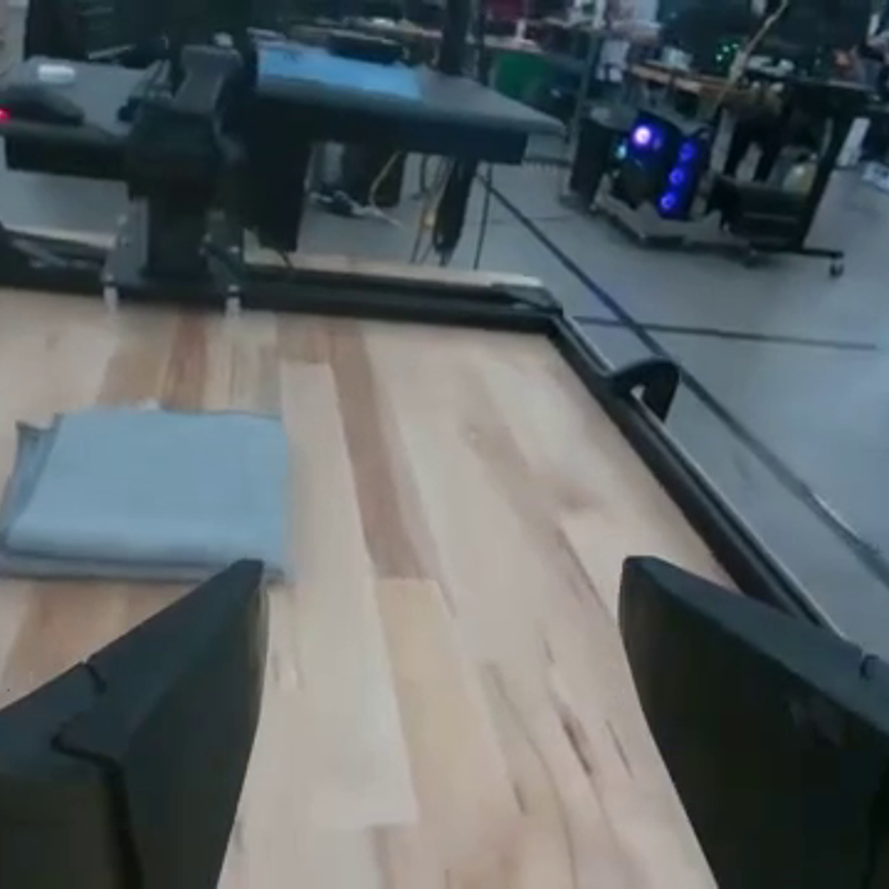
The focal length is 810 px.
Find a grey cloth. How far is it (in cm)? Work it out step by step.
Pixel: (149, 490)
Endpoints: (3, 495), (287, 495)
Apparent size = 287 - 3 = 284 px
True size ~ 15.5 cm
Depth = focal length * true size / apparent size = 810 * 15.5 / 284 = 44.2 cm
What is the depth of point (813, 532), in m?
2.26
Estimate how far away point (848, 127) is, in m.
4.24
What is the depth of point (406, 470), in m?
0.55
